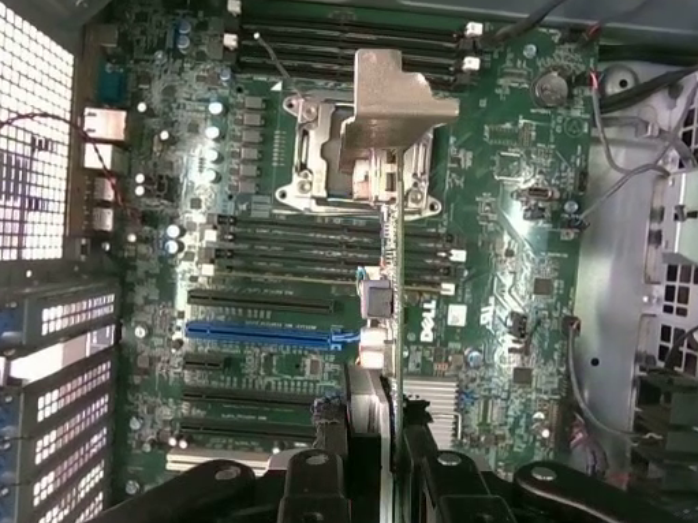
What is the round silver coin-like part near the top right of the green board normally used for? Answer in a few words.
Powering the clock and saved settings
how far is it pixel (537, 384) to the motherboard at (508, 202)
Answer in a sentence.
That's roughly 0.117 meters.
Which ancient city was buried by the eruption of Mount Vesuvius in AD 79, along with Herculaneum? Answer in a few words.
Pompeii
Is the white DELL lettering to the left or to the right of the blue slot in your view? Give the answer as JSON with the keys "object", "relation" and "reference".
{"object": "DELL lettering", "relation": "right of", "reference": "blue slot"}
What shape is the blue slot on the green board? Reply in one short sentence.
It is a long, thin, straight bar.
